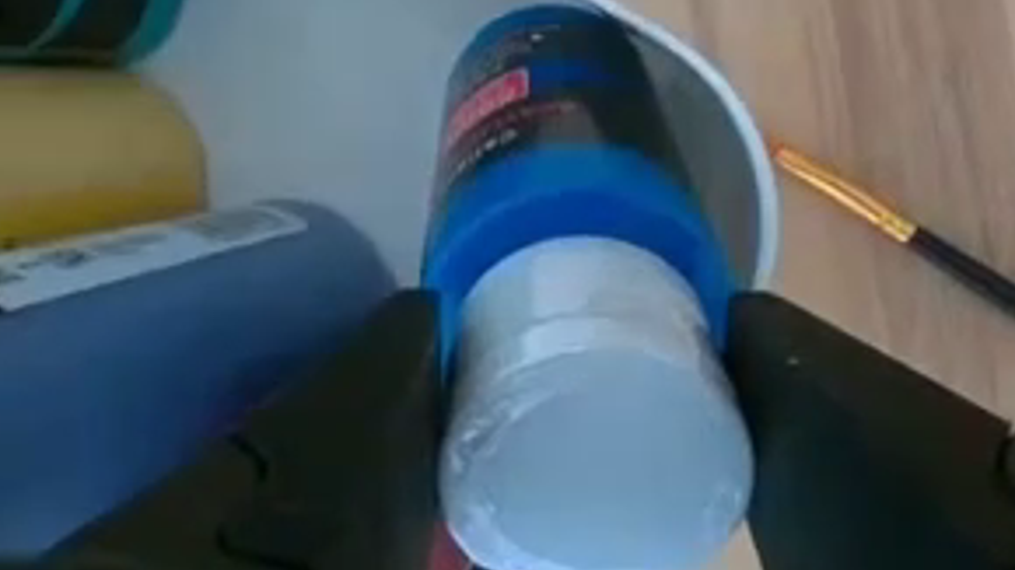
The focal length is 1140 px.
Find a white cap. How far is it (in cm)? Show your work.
Pixel: (596, 477)
Endpoints: (458, 396), (745, 436)
Span in pixels = √((745 - 458)² + (436 - 396)²) = 290 px
True span ≈ 2.3 cm
Depth = focal length × true span / span in pixels = 1140 × 2.3 / 290 = 9.0 cm
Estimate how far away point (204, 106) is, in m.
0.225
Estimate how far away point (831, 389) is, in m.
0.081
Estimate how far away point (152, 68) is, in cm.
22.6
